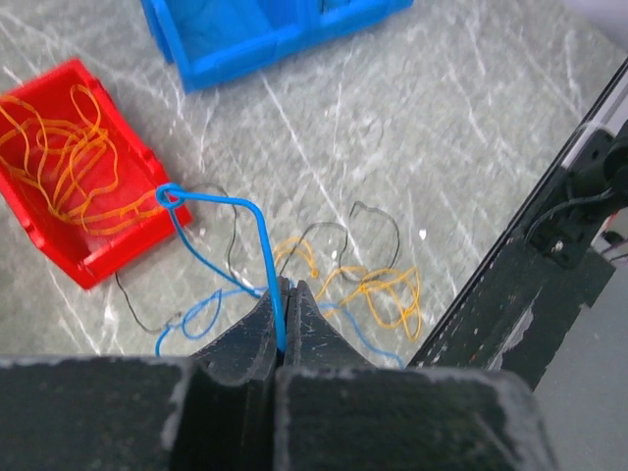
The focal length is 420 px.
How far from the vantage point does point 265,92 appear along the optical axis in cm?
50.0

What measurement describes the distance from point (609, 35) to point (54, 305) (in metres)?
0.812

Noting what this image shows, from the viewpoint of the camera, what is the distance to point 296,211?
468 millimetres

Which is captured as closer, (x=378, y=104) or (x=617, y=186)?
(x=617, y=186)

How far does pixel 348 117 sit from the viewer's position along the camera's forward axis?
1.668ft

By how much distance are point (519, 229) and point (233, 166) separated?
0.343m

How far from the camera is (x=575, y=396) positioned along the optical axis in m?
0.460

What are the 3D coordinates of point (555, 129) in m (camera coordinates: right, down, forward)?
(0.315, -0.139, 0.552)

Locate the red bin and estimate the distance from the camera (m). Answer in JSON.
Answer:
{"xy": [42, 235], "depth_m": 0.346}

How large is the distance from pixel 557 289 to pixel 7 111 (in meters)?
0.594

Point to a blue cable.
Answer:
[219, 201]

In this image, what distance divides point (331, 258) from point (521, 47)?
0.404 metres

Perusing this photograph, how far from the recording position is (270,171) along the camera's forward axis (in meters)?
0.476

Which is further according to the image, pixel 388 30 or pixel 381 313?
pixel 388 30

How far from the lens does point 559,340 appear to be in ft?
1.545

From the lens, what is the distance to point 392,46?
54.5cm

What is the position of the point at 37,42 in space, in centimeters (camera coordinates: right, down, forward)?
(-31.3, -21.8, 47.3)

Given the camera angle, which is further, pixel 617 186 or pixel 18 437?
pixel 617 186

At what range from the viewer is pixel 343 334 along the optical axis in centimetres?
44.3
